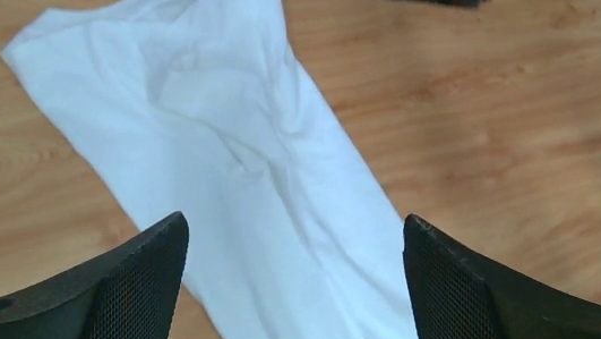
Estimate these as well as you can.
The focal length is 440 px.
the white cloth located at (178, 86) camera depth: 44.3 centimeters
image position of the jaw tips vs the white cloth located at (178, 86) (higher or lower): lower
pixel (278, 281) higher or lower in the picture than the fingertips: lower
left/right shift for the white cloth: 12.0 centimeters to the left
